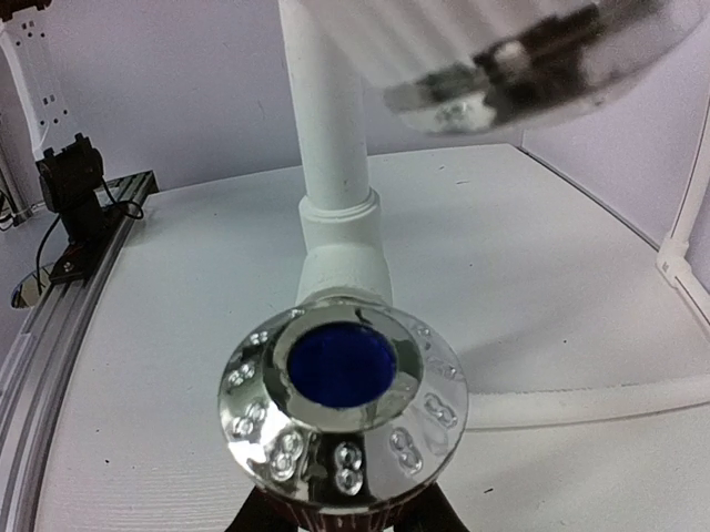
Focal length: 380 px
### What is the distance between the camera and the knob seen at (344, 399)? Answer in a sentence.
In this image, the depth of the knob seen at (344, 399) is roughly 2.4 inches.

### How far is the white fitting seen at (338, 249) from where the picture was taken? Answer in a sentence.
The range from the camera to the white fitting seen at (338, 249) is 5.9 inches.

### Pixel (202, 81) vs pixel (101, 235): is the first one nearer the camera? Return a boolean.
False

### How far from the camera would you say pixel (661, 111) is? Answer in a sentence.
In this image, the depth of pixel (661, 111) is roughly 14.7 inches.

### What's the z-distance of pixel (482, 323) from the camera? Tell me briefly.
The scene depth at pixel (482, 323) is 13.1 inches.

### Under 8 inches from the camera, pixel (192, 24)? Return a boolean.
False

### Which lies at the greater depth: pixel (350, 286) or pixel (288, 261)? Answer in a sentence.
Of the two, pixel (350, 286) and pixel (288, 261), the farther is pixel (288, 261).

